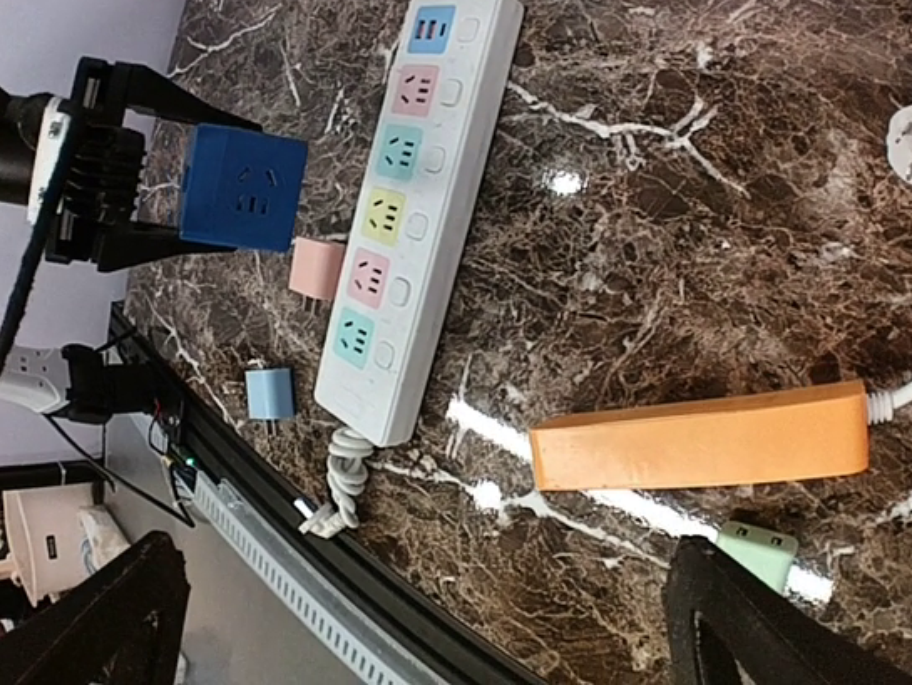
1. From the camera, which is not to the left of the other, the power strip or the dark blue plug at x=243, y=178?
the power strip
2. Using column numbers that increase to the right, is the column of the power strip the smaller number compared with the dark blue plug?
no
